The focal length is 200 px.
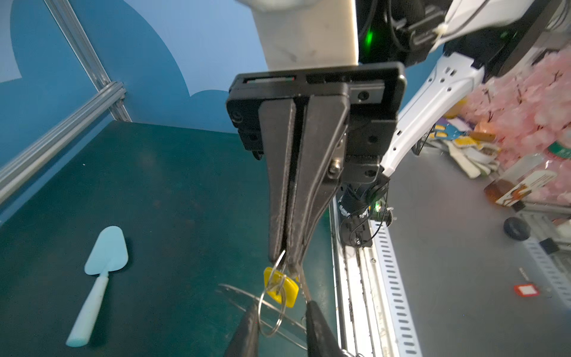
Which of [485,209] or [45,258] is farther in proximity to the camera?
[485,209]

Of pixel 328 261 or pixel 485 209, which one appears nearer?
pixel 328 261

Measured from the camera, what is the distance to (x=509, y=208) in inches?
22.10

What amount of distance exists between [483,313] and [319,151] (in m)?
0.537

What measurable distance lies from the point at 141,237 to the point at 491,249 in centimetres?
81.3

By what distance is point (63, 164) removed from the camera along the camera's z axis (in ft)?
1.737

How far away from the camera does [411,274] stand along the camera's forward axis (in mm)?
429

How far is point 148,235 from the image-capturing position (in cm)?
43.6

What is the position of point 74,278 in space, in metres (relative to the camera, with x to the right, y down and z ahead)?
(-0.390, 0.136, 0.376)

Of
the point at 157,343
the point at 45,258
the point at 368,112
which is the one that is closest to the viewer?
the point at 368,112

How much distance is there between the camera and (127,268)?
0.393 m

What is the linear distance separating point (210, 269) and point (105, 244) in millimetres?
217

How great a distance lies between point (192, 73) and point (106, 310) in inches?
22.84

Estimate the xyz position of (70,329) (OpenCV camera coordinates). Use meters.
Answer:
(-0.350, 0.200, 0.330)

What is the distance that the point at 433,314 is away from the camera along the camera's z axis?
38.6cm

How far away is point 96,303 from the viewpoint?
33.9cm

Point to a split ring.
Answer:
(272,312)

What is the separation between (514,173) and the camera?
0.528 metres
